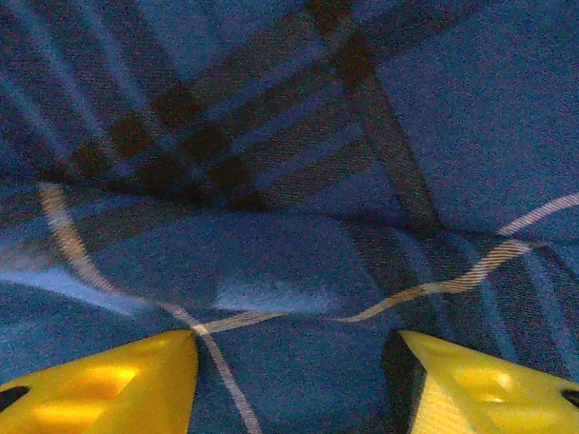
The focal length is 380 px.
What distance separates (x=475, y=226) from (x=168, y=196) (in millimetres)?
69

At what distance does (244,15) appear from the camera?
72mm

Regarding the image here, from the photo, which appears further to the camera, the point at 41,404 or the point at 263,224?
the point at 263,224

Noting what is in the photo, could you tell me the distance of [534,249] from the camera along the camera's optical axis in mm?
83

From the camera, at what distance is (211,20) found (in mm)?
72

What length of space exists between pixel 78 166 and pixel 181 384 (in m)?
0.053

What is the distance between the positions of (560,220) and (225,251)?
7.3 cm

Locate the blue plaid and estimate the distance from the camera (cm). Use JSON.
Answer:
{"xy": [272, 130], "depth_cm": 7.9}

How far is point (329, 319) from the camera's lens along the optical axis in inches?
3.41

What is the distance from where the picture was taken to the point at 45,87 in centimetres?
7.7

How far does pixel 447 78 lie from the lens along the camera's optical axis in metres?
0.074

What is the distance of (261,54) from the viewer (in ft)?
0.244

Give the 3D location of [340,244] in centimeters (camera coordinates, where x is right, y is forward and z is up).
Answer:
(1.1, 8.2, -0.6)

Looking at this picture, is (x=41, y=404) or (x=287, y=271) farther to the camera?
(x=287, y=271)

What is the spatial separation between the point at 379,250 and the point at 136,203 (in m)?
0.053

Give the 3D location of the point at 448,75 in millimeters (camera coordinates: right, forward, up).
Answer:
(32, 74, 28)

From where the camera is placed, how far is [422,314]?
0.285 feet
